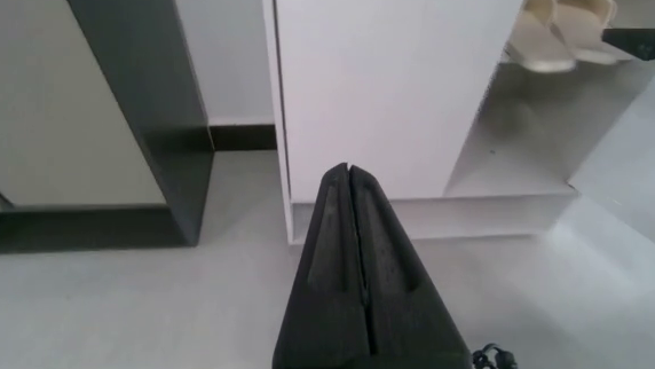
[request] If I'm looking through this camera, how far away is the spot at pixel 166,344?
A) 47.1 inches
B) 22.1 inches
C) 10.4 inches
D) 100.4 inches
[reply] B
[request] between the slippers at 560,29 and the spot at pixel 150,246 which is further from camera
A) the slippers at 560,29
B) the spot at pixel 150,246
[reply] B
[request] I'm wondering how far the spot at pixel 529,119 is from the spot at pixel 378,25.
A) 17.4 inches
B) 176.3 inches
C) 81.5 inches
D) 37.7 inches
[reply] A
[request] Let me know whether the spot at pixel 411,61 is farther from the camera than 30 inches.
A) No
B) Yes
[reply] A
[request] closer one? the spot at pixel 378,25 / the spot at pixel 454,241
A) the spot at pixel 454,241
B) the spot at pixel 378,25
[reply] B
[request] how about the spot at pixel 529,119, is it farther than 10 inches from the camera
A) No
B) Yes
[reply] B
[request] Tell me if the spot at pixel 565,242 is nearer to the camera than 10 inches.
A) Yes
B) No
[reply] B
